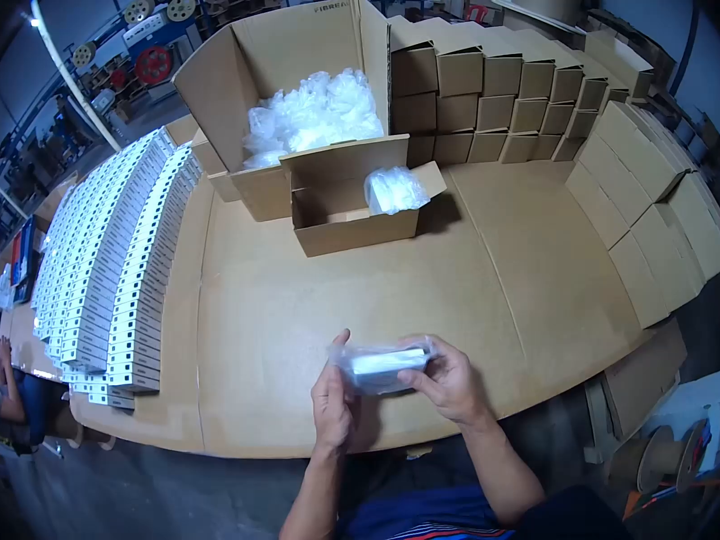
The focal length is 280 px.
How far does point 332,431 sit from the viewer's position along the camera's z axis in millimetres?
292

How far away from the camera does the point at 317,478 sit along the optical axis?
0.30m

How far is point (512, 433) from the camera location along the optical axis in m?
1.09

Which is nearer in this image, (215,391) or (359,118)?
(215,391)

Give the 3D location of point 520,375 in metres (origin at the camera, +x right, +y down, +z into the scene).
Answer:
(0.272, 0.179, 0.389)

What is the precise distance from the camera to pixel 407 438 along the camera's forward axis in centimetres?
37.0

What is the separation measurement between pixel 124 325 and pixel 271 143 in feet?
1.59

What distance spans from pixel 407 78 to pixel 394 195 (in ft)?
0.74

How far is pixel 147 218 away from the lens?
52.6 cm

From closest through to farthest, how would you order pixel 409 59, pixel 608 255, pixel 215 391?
pixel 409 59
pixel 215 391
pixel 608 255

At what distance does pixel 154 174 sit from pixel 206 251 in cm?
30.2

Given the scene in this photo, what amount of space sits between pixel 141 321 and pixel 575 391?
1.66m

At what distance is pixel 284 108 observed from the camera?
0.56 m

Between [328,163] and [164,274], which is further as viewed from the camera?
[164,274]

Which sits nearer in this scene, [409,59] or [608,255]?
[409,59]

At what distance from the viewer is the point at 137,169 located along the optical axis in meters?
0.51

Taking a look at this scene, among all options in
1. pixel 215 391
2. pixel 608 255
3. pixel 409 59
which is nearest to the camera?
pixel 409 59

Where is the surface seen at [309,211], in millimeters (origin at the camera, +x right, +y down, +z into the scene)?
(-103, -119, 552)

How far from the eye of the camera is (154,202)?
0.54 metres

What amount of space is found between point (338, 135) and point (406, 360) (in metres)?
0.44

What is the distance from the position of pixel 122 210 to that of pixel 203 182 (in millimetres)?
253

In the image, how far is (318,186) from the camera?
19.82 inches

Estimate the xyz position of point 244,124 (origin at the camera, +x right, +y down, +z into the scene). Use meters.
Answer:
(-0.244, -0.306, 0.490)
